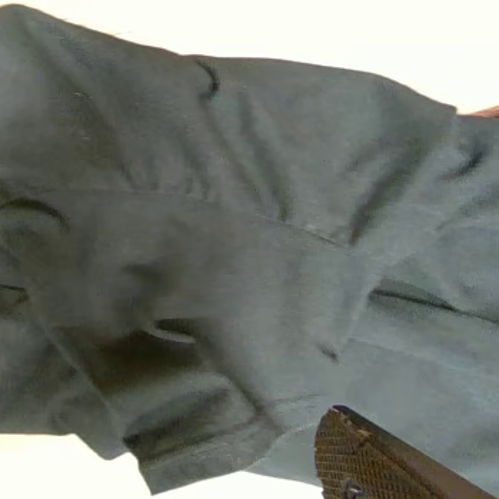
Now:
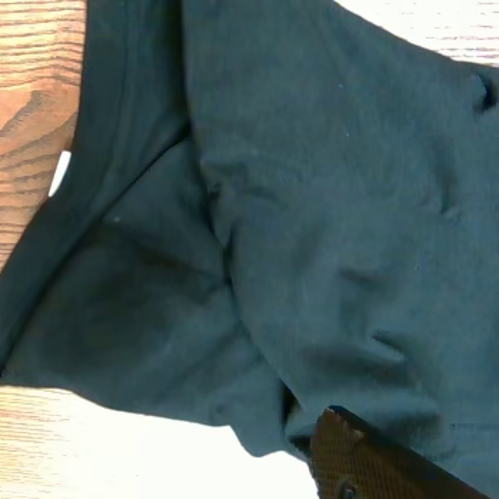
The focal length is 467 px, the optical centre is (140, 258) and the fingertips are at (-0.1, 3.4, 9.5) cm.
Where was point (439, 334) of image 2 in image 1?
[224, 313]
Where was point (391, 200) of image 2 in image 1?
[158, 193]
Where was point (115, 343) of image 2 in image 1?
out of view
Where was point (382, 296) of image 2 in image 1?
[166, 285]
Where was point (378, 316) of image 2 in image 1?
[164, 304]
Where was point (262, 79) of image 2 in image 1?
out of view
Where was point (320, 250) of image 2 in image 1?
[100, 250]
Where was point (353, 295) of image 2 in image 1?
[139, 287]
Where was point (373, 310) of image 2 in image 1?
[160, 300]
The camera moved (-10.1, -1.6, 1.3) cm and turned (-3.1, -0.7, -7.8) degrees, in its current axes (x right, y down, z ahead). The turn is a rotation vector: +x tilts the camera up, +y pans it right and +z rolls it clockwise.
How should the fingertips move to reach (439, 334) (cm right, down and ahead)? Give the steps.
In image 1: (224, 313)
Lens distortion: small
With the camera's turn undone = (224, 313) rotated by (3.1, 0.7, 7.8) degrees = (223, 299)
Parallax in x = 223 - 439 = -216 px
Pixels from centre = 223 - 140 = 83 px
Depth = (focal length · move right - pixels from centre · move ahead) / parallax = (467 · (-10.1) - 83 · 1.3) / (-216) = (-4716.7 - 107.9) / (-216) = -4824.6 / (-216) = 22.3 cm
Right of the camera ≈ 14.4 cm
Down from the camera ≈ 3.7 cm
Offset = (right, down, depth) - fingertips = (14.4, 3.7, 22.3) - (-0.1, 3.4, 9.5) = (14.5, 0.3, 12.8) cm
Is that point where the fingertips would close? no
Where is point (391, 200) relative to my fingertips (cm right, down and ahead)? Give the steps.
In image 1: (158, 193)
Lens distortion: small
With the camera's turn undone = (158, 193) rotated by (3.1, 0.7, 7.8) degrees = (174, 171)
Parallax in x = 174 - 391 = -217 px
Pixels from centre = 174 - 140 = 34 px
Depth = (focal length · move right - pixels from centre · move ahead) / parallax = (467 · (-10.1) - 34 · 1.3) / (-217) = (-4716.7 - 44.2) / (-217) = -4760.9 / (-217) = 21.9 cm
Right of the camera = (x - centre x) · depth / focal length = (391 - 140) · 21.9 / 467 = 11.8 cm
Down from the camera = (y - centre y) · depth / focal length = (200 - 258) · 21.9 / 467 = -2.7 cm
Offset = (right, down, depth) - fingertips = (11.8, -2.7, 21.9) - (-0.1, 3.4, 9.5) = (11.9, -6.1, 12.4) cm
Is that point where the fingertips would close? no
